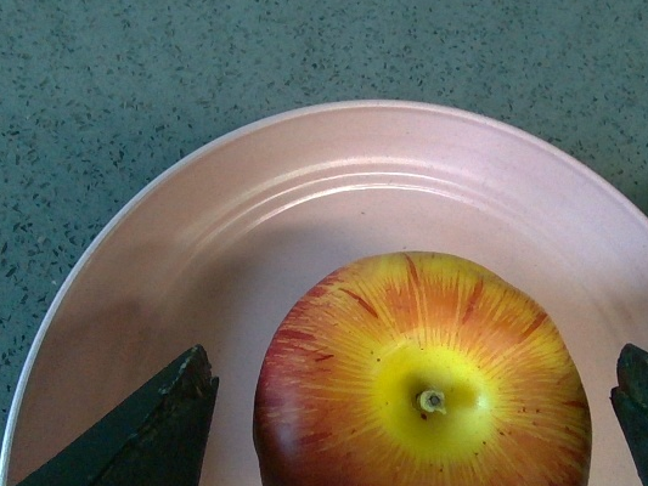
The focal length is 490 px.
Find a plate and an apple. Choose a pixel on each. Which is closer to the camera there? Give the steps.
Plate: pixel (207, 258), depth: about 14.6 cm
Apple: pixel (420, 400), depth: about 8.3 cm
Comparison: 8.3 < 14.6
Closer to the camera: apple
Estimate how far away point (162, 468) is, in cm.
7.7
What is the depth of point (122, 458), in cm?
6.7
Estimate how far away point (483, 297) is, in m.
0.09
